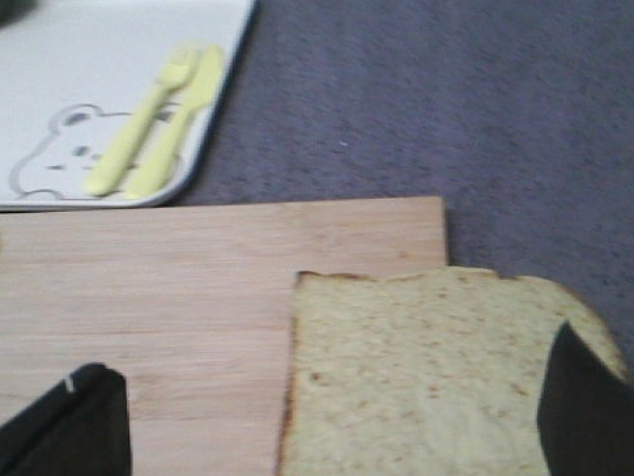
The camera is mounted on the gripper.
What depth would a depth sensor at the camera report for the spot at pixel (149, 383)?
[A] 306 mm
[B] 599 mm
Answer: [A]
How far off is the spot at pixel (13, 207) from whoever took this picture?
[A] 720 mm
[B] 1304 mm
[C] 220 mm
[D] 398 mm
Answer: [D]
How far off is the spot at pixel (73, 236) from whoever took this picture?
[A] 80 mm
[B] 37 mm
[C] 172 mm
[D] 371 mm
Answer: [D]
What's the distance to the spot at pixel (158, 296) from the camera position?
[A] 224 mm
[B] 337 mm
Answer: [B]
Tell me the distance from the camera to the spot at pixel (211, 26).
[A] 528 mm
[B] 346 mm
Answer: [A]
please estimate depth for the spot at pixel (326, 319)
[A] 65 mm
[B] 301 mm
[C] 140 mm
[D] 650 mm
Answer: [B]
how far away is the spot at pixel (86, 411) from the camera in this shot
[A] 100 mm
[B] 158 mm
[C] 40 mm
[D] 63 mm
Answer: [A]
